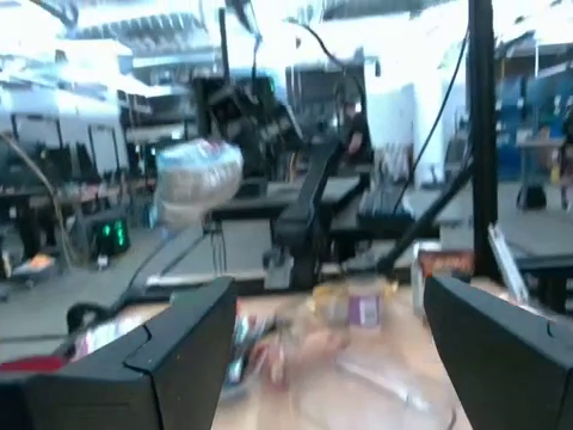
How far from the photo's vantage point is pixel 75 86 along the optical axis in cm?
485.1

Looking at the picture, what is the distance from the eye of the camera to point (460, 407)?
0.385m

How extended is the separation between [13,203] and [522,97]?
18.715ft

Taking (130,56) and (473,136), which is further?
(130,56)

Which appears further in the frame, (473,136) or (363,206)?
(363,206)

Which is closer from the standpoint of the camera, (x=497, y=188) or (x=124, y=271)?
(x=497, y=188)

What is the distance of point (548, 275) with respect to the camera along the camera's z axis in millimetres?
729

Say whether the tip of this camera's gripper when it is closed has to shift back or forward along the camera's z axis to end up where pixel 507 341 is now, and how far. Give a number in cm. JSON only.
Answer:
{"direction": "back", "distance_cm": 4.0}

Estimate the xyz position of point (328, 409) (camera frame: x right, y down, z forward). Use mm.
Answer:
(45, 206, 406)

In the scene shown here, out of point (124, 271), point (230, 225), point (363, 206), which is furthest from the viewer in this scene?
point (124, 271)

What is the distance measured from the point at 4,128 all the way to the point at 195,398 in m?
5.475

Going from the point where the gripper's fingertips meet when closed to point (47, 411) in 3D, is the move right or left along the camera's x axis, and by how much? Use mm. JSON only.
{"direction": "left", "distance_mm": 35}

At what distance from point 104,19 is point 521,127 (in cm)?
506.5

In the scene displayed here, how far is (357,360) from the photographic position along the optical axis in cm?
49.6

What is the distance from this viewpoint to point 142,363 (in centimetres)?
6.0

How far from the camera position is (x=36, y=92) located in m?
4.759

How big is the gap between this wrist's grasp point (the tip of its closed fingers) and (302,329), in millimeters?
511

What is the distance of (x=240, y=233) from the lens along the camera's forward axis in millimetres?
1278

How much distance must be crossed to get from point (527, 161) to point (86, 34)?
5556mm

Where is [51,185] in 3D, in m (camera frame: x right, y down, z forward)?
(-2.456, -0.305, 4.059)

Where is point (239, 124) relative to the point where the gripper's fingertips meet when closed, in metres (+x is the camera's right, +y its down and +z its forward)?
(-0.077, -0.145, 0.428)

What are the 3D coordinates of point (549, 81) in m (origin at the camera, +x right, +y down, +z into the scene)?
(3.096, -1.565, 4.474)

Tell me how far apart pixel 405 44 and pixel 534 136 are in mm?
2002

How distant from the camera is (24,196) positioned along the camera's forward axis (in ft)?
12.591

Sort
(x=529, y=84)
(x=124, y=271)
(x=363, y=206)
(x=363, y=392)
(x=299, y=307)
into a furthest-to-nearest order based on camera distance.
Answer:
1. (x=529, y=84)
2. (x=124, y=271)
3. (x=363, y=206)
4. (x=299, y=307)
5. (x=363, y=392)

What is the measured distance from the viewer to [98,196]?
4.828 m

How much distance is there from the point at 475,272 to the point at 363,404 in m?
0.460
